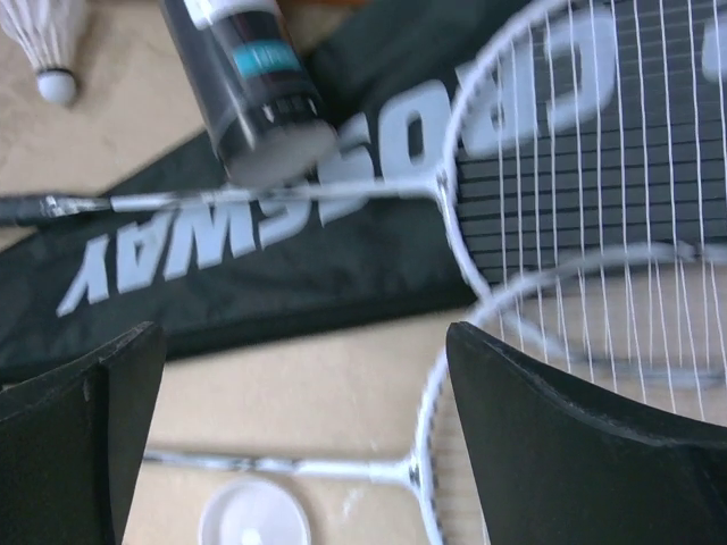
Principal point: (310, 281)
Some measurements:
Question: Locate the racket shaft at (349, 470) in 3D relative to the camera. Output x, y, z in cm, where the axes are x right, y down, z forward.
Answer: (2.1, 10.1, 26.1)

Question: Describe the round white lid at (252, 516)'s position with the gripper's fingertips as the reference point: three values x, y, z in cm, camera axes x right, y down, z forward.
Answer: (-3.1, 11.9, 12.9)

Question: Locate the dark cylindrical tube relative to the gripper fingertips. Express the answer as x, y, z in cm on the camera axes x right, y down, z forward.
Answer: (-1.7, -8.7, 9.6)

